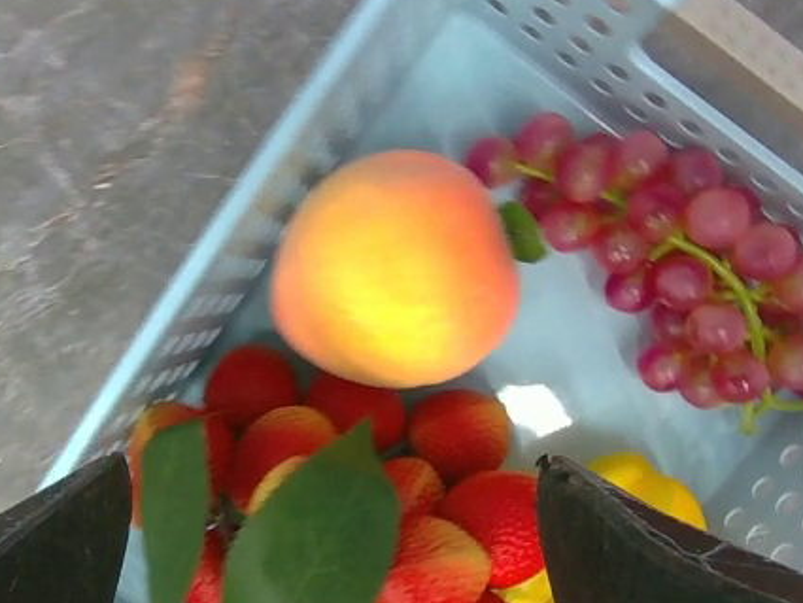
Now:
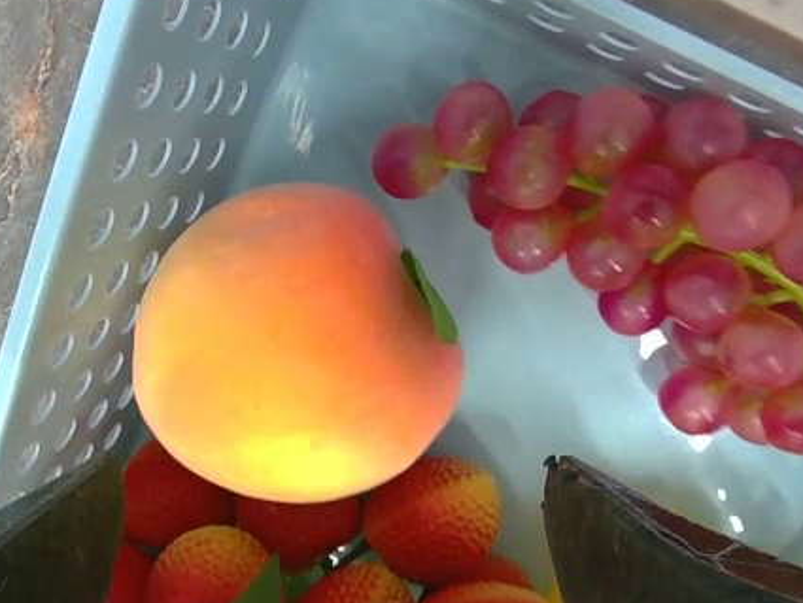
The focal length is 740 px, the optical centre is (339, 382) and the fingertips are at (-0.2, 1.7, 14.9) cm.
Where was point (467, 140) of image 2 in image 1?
[541, 150]
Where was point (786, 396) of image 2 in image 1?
[729, 360]
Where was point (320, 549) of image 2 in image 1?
[379, 439]
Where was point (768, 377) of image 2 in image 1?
[719, 344]
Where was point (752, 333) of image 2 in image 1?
[713, 312]
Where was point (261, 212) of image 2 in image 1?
[412, 159]
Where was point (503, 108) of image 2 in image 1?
[569, 133]
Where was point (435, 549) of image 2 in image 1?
[466, 448]
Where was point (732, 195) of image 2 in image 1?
[716, 206]
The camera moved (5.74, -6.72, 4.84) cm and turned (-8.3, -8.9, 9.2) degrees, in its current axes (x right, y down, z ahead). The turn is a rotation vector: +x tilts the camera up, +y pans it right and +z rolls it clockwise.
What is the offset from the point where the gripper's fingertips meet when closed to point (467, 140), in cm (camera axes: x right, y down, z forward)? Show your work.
Match in image 1: (541, 150)
Lens distortion: small
Corrected for the turn = (541, 150) rotated by (8.3, 8.9, -9.2) degrees = (634, -35)
Disparity in y = -35 - 140 = -175 px
Pixels from centre = -35 - 382 = -417 px
Depth = (focal length * move down - pixels from centre * move ahead) / disparity = (740 * (-6.72) - (-417) * 4.84) / (-175) = (-4972.8 - (-2018.28)) / (-175) = -2954.52 / (-175) = 16.9 cm
Right of the camera = (x - centre x) * depth / focal length = (467 - 339) * 16.9 / 740 = 2.9 cm
Down from the camera = (y - centre y) * depth / focal length = (140 - 382) * 16.9 / 740 = -5.5 cm
From the fingertips = (right, down, depth) - fingertips = (2.9, -5.5, 16.9) - (-0.2, 1.7, 14.9) = (3.1, -7.2, 2.0) cm
Would closing now pinch that exact spot? no
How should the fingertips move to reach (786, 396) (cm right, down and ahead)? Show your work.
Match in image 1: (729, 360)
Lens distortion: small
Corrected for the turn = (729, 360) rotated by (8.3, 8.9, -9.2) degrees = (882, 163)
Disparity in y = 163 - 396 = -233 px
Pixels from centre = 163 - 382 = -219 px
Depth = (focal length * move down - pixels from centre * move ahead) / disparity = (740 * (-6.72) - (-219) * 4.84) / (-233) = (-4972.8 - (-1059.96)) / (-233) = -3912.84 / (-233) = 16.8 cm
Right of the camera: about 10.3 cm
Down from the camera: about 0.3 cm
From the fingertips = (right, down, depth) - fingertips = (10.3, 0.3, 16.8) - (-0.2, 1.7, 14.9) = (10.5, -1.4, 1.9) cm
Would closing now pinch that exact spot? no
